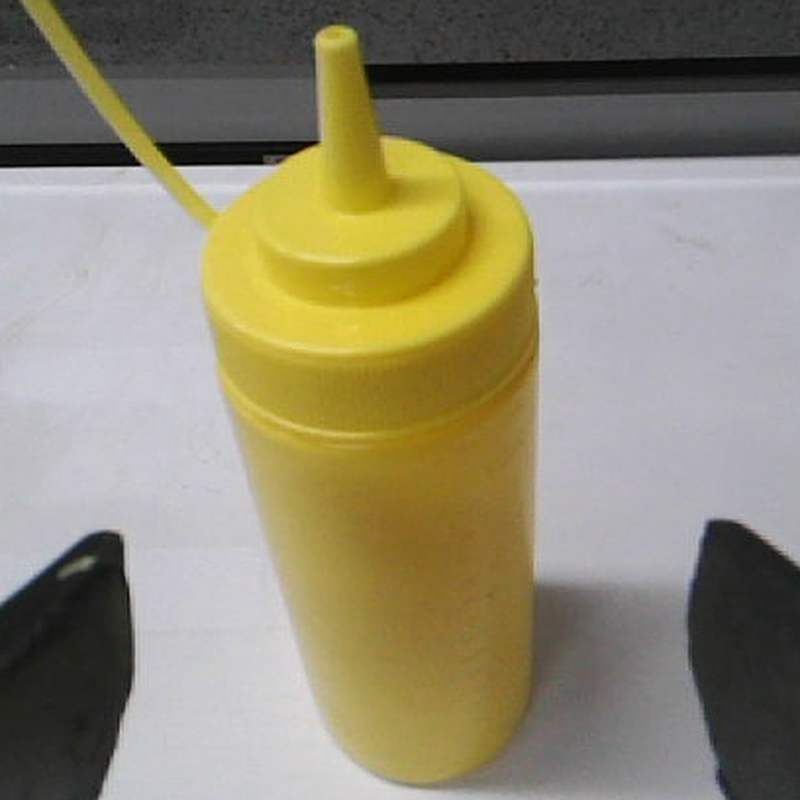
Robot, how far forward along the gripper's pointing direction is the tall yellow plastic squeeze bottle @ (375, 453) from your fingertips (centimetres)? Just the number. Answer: 5.2
